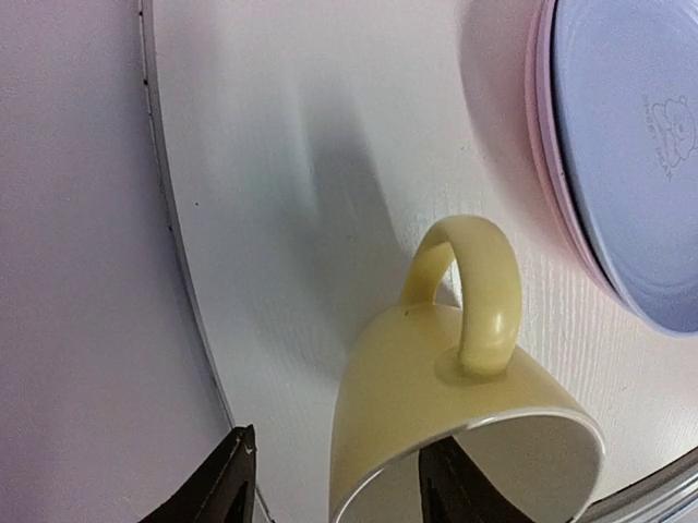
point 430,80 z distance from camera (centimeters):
15.0
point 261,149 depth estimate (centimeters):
15.7
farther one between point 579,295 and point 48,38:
point 579,295
